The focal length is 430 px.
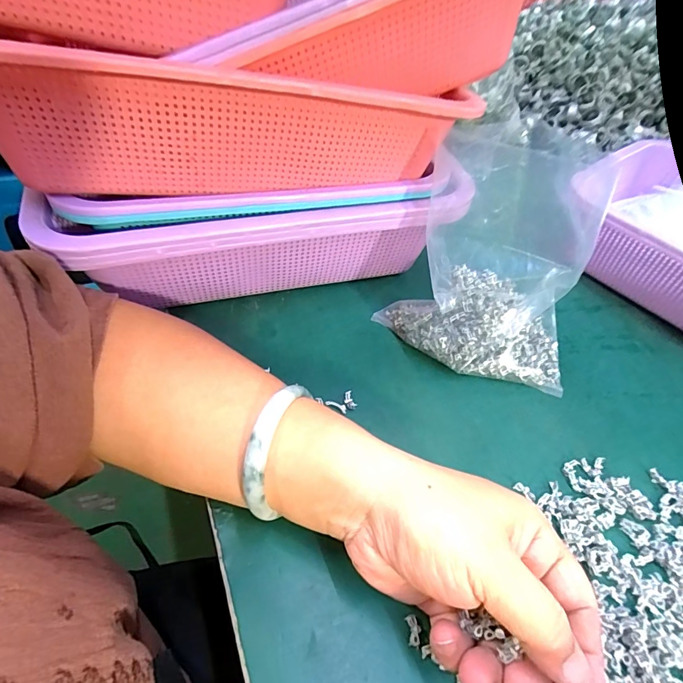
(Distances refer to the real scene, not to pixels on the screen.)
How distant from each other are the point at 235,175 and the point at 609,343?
1.071 feet

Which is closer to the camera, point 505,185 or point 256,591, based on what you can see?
point 256,591

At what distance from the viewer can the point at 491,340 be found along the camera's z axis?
0.300 m

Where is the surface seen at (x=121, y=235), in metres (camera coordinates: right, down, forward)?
(-0.129, -0.062, 0.251)

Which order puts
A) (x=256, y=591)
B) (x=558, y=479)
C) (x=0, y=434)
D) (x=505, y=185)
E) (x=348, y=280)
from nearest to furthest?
(x=0, y=434) < (x=256, y=591) < (x=558, y=479) < (x=505, y=185) < (x=348, y=280)

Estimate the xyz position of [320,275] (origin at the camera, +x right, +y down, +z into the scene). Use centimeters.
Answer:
(-1.7, -5.4, 35.0)

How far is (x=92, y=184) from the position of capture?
23.5 cm

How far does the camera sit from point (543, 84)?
671 mm

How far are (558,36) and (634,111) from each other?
23.4 cm

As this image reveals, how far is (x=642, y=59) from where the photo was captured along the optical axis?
2.053 ft

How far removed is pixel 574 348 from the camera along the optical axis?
34.8 cm

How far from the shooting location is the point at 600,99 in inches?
23.66

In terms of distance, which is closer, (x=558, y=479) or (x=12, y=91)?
(x=12, y=91)

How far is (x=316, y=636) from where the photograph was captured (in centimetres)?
20.5

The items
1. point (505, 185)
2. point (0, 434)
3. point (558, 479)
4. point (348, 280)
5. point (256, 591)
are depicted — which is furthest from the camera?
point (348, 280)

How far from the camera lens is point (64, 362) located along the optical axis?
0.201 metres

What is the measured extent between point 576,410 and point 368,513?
0.670 ft

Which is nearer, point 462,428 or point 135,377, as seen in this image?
point 135,377

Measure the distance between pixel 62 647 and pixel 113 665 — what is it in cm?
2.5

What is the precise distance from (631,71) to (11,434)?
83.2cm

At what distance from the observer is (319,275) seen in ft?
1.149

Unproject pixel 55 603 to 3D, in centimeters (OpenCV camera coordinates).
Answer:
(-10.9, 10.0, 16.3)

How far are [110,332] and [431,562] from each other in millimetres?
195
